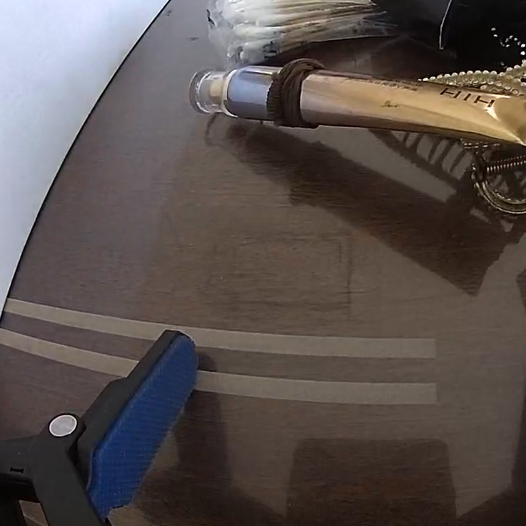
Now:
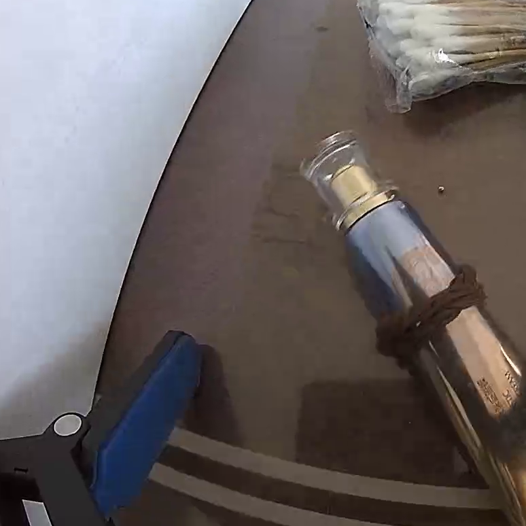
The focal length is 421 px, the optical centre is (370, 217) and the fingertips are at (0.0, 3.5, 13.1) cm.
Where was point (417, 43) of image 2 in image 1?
[245, 24]
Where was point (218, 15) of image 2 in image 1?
[118, 40]
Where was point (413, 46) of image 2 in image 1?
[242, 27]
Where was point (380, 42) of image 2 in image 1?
[220, 31]
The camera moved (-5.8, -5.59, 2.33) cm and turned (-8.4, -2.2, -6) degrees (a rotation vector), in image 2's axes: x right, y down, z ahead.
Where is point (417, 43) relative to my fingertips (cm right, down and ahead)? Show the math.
In image 1: (245, 24)
Lens distortion: too large to triangulate
Depth by eye ≈ 13.6 cm
Right of the camera ≈ 1.6 cm
Down from the camera ≈ -6.0 cm
From the fingertips = (right, down, depth) − fingertips = (1.6, -6.0, 13.6) − (0.0, 3.5, 13.1) = (1.6, -9.5, 0.5) cm
Is that point where the fingertips would close? no
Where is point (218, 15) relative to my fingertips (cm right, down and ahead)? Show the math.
In image 1: (118, 40)
Lens distortion: too large to triangulate
Depth by eye ≈ 15.3 cm
Right of the camera ≈ -6.3 cm
Down from the camera ≈ -8.5 cm
From the fingertips = (right, down, depth) − fingertips = (-6.3, -8.5, 15.3) − (0.0, 3.5, 13.1) = (-6.3, -12.0, 2.2) cm
Is that point where the fingertips would close? no
